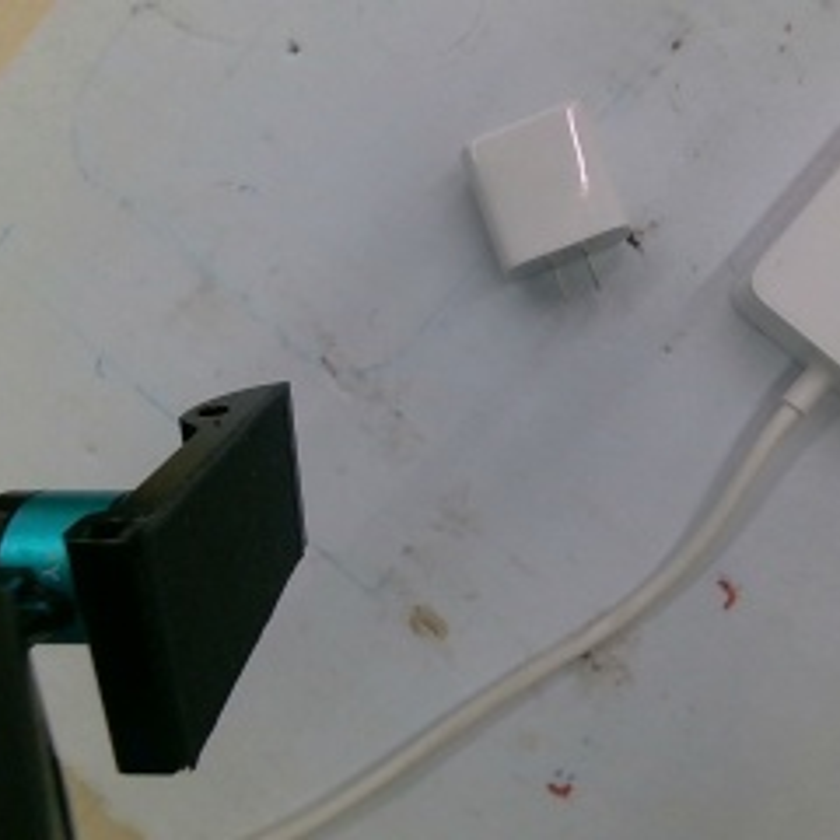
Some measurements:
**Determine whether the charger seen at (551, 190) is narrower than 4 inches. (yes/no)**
yes

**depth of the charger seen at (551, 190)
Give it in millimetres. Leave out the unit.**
259

